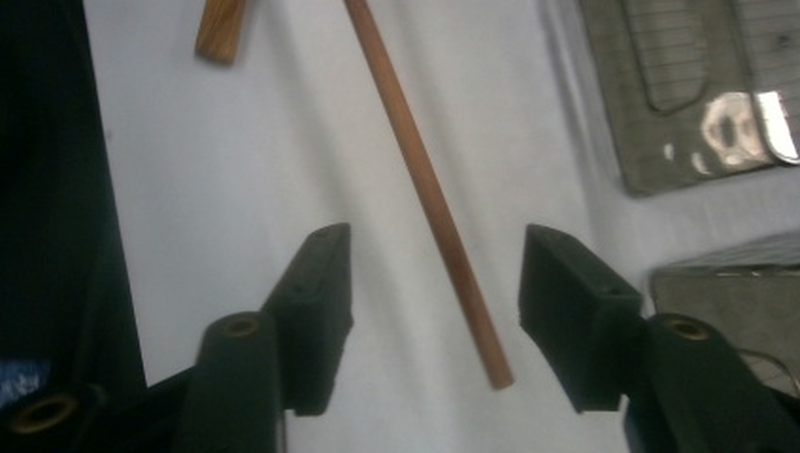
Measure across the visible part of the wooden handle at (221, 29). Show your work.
Actual size ≈ 1.6 cm
Edge pixels: (201, 26), (238, 33)
Size in the image = √((238 - 201)² + (33 - 26)²) = 38 px
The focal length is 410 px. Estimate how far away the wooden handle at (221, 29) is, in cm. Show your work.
Depth = focal length × actual size / size in the image = 410 × 1.6 / 38 = 17.3 cm
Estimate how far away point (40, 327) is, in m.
0.199
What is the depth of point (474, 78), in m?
0.211
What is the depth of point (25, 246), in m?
0.199
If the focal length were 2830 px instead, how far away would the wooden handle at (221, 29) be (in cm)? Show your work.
Depth = focal length × actual size / size in the image = 2830 × 1.6 / 38 = 119.2 cm
